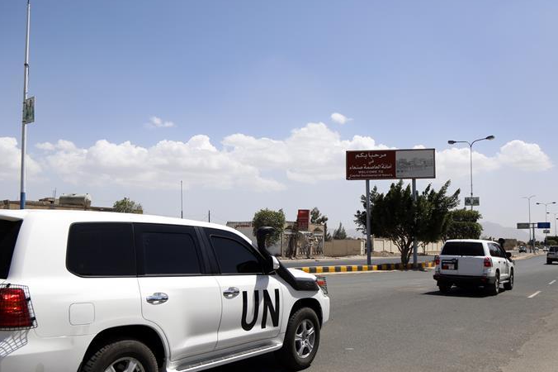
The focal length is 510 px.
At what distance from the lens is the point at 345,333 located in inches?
363

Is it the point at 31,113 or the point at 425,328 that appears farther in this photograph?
the point at 31,113

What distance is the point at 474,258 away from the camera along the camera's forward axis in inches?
646

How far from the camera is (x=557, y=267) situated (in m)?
39.3

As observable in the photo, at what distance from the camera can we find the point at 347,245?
6826cm

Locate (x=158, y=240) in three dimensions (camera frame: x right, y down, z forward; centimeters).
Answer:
(-120, 55, 505)

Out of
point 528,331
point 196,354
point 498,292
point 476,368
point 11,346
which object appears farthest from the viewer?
point 498,292

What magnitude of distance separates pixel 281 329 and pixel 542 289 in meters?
16.1

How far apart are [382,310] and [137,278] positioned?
902 centimetres

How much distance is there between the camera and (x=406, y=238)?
121 ft

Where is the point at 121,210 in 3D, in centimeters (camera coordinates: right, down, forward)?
(-1624, 255, 5242)

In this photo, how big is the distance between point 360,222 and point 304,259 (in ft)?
47.7

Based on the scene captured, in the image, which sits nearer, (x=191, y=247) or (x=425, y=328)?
(x=191, y=247)

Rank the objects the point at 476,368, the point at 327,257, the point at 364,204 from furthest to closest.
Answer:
the point at 327,257 > the point at 364,204 > the point at 476,368

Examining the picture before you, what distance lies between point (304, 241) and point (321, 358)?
50.8m

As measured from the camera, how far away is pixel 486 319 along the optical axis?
11.2 meters

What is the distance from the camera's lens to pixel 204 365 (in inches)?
200

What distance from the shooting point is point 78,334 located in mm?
4035

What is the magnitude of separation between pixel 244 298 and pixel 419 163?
35.2 meters

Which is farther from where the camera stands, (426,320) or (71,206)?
(71,206)

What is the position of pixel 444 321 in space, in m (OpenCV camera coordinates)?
(3.52, 2.89, 10.73)

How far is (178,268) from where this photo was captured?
510 cm

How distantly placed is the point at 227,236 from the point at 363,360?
2848mm
